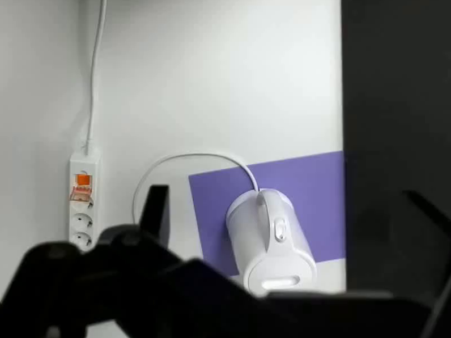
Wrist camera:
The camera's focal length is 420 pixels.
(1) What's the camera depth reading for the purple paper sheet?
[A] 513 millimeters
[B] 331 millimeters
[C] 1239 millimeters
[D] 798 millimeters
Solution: [D] 798 millimeters
